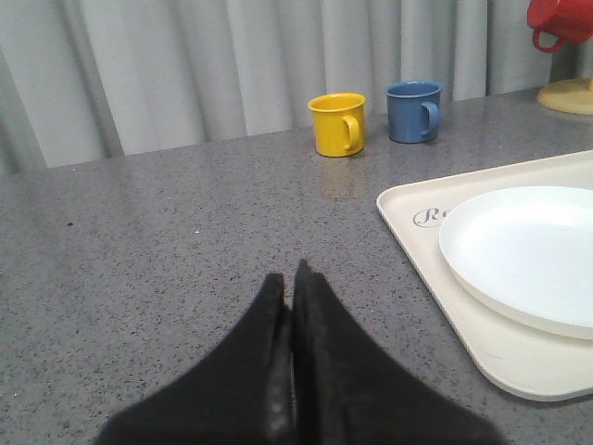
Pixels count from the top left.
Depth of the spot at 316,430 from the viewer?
~0.073 meters.
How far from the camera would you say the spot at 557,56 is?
~0.779 meters.
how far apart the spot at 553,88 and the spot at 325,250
~0.517 meters.
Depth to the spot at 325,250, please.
~0.420 meters.
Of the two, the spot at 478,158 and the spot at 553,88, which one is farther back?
The spot at 553,88.
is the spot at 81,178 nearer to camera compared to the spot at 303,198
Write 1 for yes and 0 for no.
0
